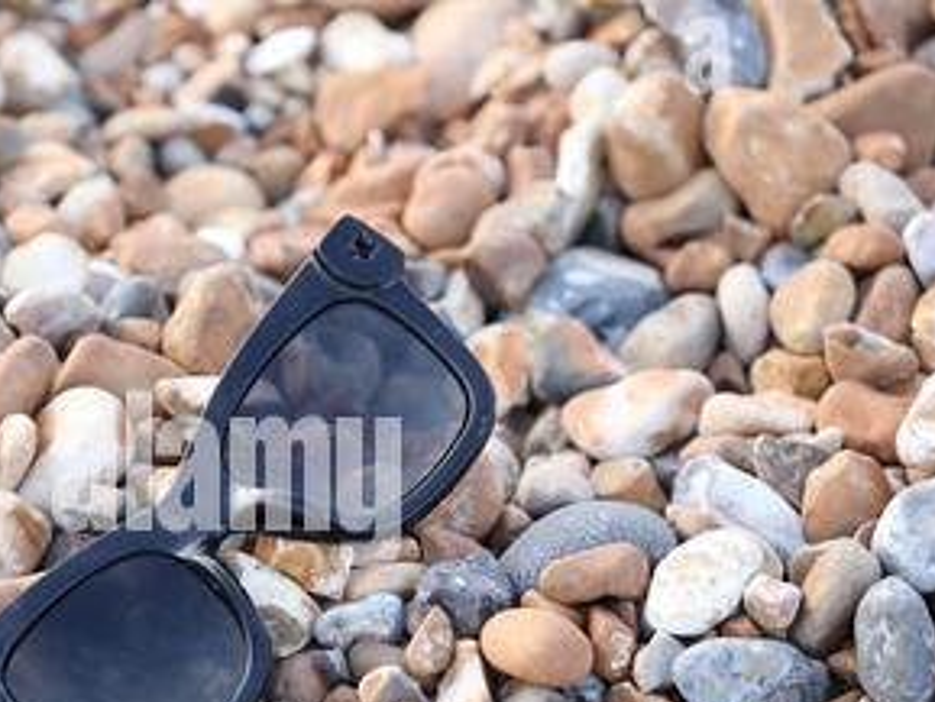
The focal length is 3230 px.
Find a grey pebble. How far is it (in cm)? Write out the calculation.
Pixel: (583, 538)
Edge pixels: (499, 558), (664, 522)
Size in the image = sqrt((664 - 499)^2 + (558 - 522)^2) = 169 px
Actual size ≈ 3.9 cm
Distance from the camera = focal length * actual size / size in the image = 3230 * 3.9 / 169 = 74.5 cm
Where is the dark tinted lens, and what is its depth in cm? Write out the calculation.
Pixel: (134, 658)
Edge pixels: (11, 687), (241, 632)
Size in the image = sqrt((241 - 11)^2 + (687 - 632)^2) = 236 px
Actual size ≈ 5.2 cm
Distance from the camera = focal length * actual size / size in the image = 3230 * 5.2 / 236 = 71.2 cm
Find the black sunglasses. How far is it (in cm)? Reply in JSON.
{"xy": [160, 580], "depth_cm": 72.8}
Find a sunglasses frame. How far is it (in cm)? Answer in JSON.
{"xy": [192, 548], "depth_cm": 73.5}
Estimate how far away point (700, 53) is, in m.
0.867
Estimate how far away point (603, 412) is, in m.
0.792
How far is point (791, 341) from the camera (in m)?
0.809
